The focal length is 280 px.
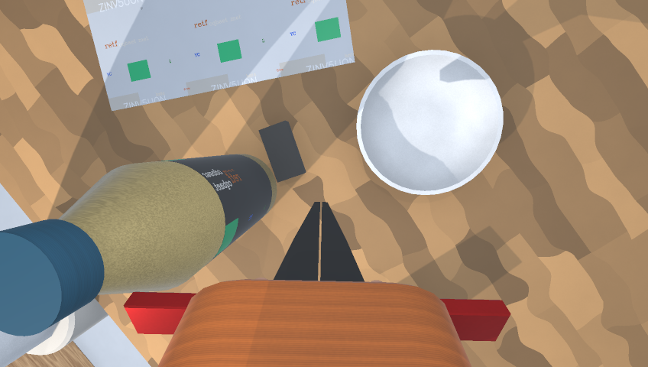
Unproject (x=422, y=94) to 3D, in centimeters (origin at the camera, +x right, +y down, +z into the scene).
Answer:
(7.4, -6.7, 20.8)

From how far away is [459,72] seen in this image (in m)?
0.19

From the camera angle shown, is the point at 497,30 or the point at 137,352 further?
the point at 137,352

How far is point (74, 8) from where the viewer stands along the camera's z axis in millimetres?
228

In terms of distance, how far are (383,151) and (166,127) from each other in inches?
7.22

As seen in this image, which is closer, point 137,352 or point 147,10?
point 147,10

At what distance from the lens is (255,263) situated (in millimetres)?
245

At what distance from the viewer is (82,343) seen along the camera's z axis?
4.227ft

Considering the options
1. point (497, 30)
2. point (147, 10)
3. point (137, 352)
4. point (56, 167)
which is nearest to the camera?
point (497, 30)

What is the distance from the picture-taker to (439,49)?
206mm

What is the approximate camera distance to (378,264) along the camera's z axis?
234 mm

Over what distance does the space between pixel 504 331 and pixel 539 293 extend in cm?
4.3

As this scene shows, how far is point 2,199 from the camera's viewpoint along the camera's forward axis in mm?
1219

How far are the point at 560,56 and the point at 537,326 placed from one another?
8.33 inches

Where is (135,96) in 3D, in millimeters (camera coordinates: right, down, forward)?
(-159, -73, 233)

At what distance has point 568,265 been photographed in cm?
21.9

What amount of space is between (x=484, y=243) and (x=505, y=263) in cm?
2.4

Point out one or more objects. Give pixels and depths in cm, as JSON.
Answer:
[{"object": "bottle", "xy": [130, 235], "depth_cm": 9.6}, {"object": "block", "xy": [282, 151], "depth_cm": 21.6}, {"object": "bowl", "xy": [429, 122], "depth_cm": 21.0}]
